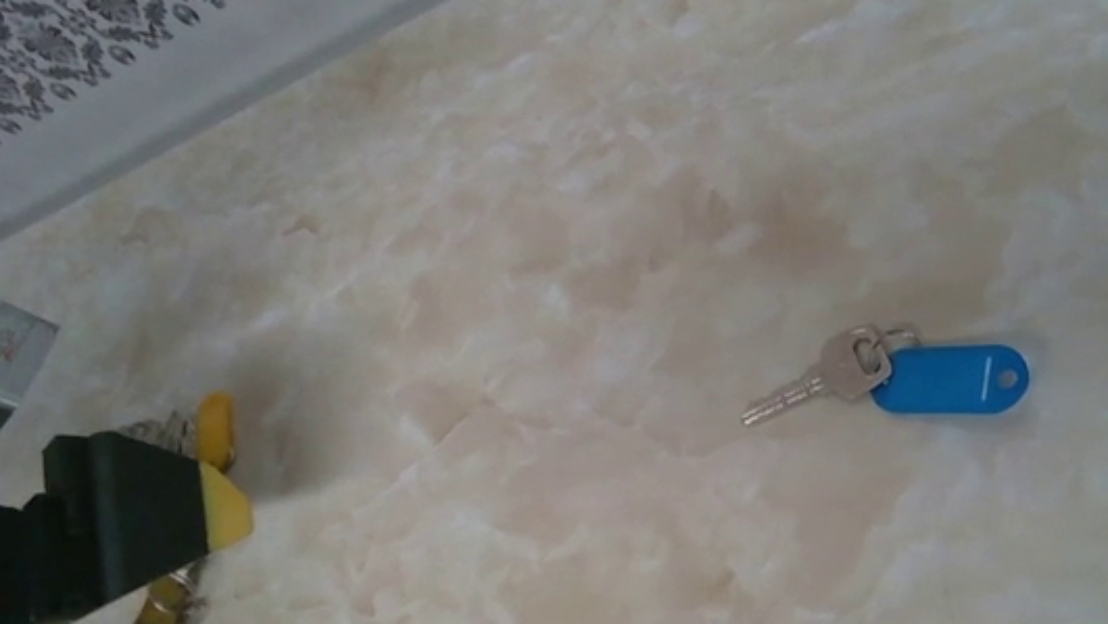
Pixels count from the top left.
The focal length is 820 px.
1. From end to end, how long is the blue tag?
The maximum extent of the blue tag is roughly 1.6 inches.
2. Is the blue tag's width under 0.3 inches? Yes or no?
No.
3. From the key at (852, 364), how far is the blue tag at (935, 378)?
The straight-line distance between the key at (852, 364) and the blue tag at (935, 378) is 1.2 inches.
